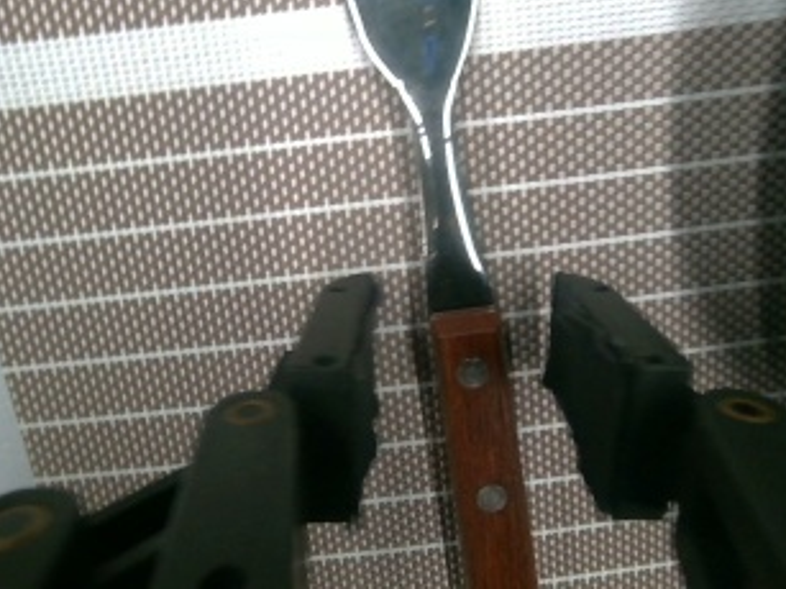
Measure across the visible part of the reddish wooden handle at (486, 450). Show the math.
Actual size ≈ 1.2 cm
Edge pixels: (450, 455), (518, 446)
Apparent size = √((518 − 450)² + (455 − 446)²) = 69 px
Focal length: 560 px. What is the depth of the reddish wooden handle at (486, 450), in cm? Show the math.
Distance = focal length × actual size / apparent size = 560 × 1.2 / 69 = 9.7 cm
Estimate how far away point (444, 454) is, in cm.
12.0
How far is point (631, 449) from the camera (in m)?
0.070
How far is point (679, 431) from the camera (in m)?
0.070
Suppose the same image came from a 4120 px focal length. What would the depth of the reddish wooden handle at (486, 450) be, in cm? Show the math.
Distance = focal length × actual size / apparent size = 4120 × 1.2 / 69 = 71.7 cm
